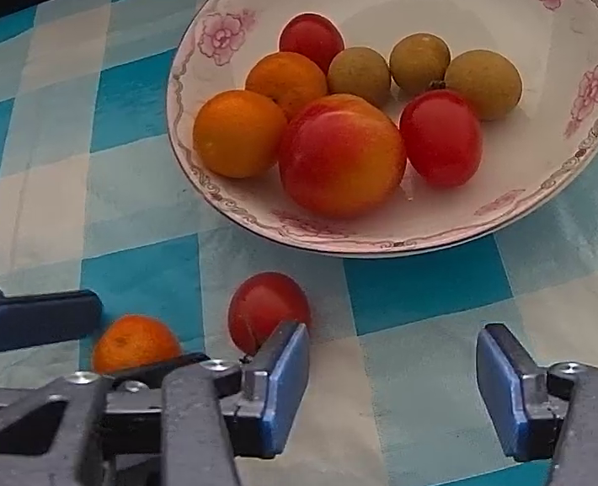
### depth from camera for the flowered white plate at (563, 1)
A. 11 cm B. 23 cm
B

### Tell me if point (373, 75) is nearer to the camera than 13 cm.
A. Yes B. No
B

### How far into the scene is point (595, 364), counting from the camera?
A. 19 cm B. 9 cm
A

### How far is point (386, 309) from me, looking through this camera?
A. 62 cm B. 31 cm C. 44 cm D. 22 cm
D

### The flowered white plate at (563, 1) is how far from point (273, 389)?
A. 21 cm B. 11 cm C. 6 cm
A

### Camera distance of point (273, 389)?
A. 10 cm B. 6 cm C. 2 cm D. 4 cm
A

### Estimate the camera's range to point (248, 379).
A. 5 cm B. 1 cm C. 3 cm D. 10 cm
D

